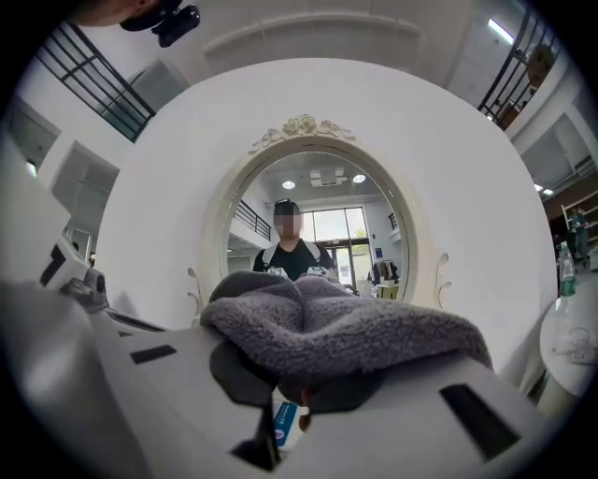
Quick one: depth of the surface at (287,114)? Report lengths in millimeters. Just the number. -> 387
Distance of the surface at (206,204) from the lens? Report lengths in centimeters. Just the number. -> 34.7
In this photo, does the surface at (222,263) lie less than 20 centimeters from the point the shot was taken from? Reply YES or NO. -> NO.
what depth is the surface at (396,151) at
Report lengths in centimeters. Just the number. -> 29.5
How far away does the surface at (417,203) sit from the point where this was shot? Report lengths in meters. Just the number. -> 0.255
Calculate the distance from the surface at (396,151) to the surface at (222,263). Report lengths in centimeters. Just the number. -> 53.9
